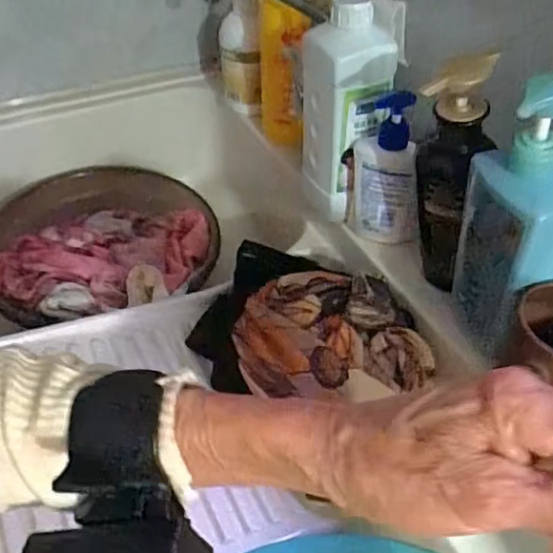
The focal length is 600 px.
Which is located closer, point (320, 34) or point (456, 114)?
point (456, 114)

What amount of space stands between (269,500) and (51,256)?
456mm

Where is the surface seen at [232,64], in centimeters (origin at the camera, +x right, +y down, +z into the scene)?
(-6.0, -29.3, 83.5)

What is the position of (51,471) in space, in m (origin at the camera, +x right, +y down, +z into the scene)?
(-0.089, 0.077, 0.242)

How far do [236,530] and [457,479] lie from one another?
0.355m

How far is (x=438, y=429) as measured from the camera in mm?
199

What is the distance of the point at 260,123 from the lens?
0.861 meters

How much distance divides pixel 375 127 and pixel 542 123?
222mm

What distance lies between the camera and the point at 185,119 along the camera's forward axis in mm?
946

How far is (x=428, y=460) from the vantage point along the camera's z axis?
0.198 metres

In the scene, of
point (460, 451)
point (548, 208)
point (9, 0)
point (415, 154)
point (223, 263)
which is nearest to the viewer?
point (460, 451)

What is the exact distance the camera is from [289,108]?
2.509ft

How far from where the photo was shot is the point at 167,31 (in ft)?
2.995

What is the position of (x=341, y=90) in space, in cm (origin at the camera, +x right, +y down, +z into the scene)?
(6.5, -18.5, 59.4)

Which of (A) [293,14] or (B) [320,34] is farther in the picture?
(A) [293,14]

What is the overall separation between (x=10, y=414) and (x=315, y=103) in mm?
493

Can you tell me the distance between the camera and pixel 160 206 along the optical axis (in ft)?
3.020

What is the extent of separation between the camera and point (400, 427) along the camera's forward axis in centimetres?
20.5

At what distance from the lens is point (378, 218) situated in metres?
0.656

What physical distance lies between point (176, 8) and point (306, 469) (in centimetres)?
79.8

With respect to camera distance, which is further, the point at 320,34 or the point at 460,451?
the point at 320,34

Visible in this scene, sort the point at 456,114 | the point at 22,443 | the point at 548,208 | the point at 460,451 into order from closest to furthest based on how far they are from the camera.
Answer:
the point at 460,451
the point at 22,443
the point at 548,208
the point at 456,114

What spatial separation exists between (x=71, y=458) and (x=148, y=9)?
2.648 feet
